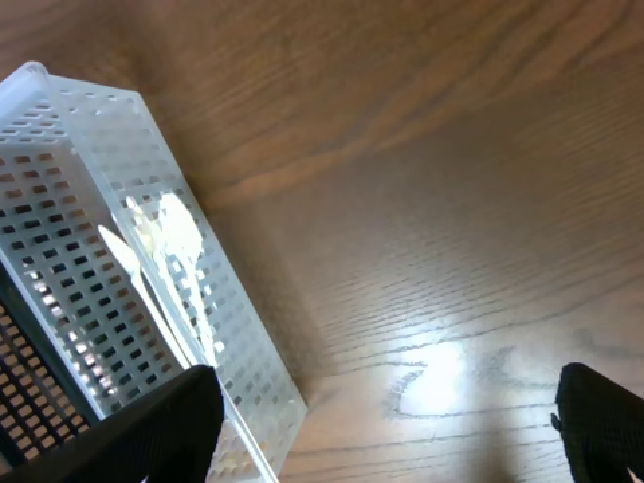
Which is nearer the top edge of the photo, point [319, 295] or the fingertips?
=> Point [319, 295]
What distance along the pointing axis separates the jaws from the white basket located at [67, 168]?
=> 11.9 inches
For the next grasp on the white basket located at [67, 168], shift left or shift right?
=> Left
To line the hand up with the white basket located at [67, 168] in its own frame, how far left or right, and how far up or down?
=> Left: 11.1 inches / down: 1.2 inches
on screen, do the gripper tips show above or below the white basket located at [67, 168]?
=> Below
